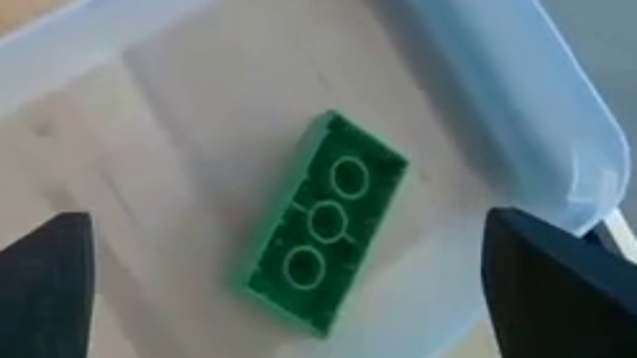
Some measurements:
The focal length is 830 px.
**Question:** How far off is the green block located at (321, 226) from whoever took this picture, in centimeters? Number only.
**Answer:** 26.2

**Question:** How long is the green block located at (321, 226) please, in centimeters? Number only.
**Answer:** 6.5

